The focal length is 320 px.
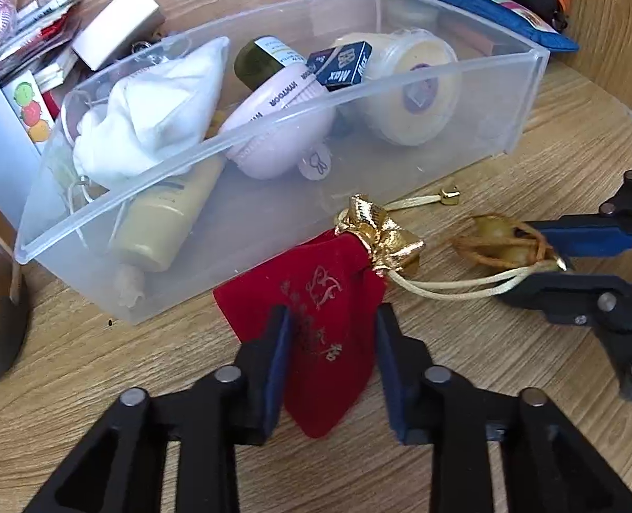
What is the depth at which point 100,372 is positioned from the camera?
0.417 feet

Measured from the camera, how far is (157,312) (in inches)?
5.50

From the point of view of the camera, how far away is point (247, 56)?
0.593 feet

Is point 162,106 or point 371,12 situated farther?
point 371,12

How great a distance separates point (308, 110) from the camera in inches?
3.61

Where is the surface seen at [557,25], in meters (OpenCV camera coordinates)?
(0.271, -0.257, 0.214)

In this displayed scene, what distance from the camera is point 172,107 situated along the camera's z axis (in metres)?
0.117

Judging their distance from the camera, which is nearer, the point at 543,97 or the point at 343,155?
the point at 343,155

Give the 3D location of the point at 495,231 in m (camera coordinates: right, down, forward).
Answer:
(0.075, -0.009, 0.120)

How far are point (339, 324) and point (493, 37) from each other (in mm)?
180

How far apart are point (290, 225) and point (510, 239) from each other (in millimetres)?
93

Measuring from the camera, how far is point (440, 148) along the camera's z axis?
0.145m

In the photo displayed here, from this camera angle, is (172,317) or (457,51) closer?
(172,317)

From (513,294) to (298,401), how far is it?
0.304 feet

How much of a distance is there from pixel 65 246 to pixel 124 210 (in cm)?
2.6

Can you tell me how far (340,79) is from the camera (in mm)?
146

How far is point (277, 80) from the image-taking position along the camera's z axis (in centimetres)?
12.7

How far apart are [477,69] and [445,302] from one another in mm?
102

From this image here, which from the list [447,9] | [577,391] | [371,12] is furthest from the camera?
[371,12]

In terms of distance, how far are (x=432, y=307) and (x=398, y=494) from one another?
8.0 centimetres

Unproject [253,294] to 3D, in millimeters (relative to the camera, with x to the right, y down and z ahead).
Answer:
(-26, 16, 130)

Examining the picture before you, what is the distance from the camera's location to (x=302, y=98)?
13.1 centimetres

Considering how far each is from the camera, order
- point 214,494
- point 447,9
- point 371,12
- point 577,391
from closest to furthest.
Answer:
point 214,494 → point 577,391 → point 447,9 → point 371,12
